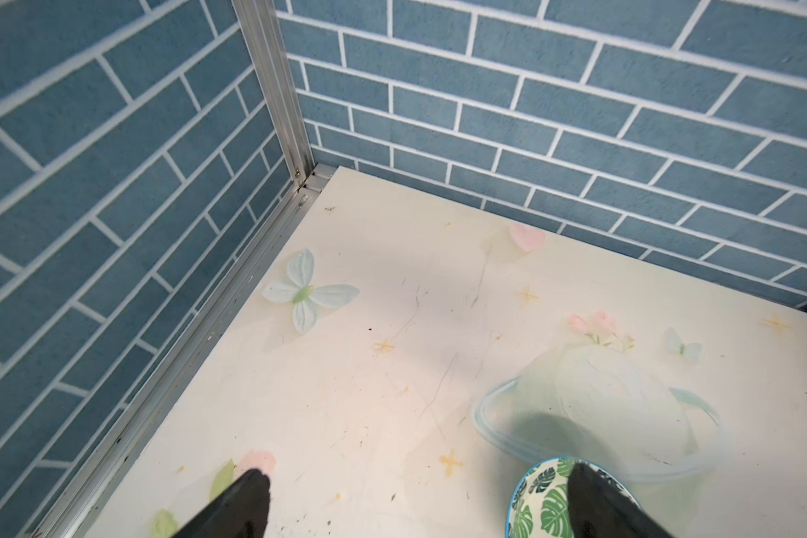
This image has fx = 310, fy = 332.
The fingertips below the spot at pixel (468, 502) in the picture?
no

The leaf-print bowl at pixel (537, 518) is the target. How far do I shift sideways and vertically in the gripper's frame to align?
10.8 cm to the right, 20.7 cm down

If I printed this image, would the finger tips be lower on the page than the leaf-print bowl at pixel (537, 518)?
no

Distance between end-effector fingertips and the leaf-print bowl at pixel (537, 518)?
25.3 cm

